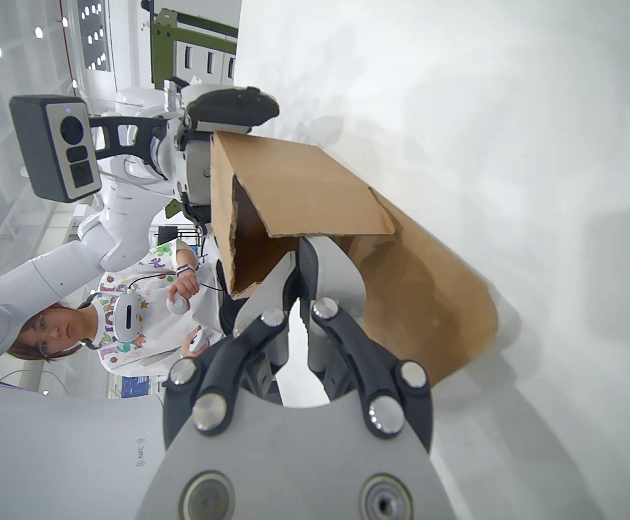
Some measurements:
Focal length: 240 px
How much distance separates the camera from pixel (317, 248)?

9.8 centimetres

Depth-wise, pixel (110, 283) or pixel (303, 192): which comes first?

pixel (303, 192)

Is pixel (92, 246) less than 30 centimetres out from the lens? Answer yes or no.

no

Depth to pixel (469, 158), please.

8.8 centimetres

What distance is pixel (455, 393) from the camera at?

9.7 centimetres

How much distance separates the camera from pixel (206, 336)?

83.2 centimetres

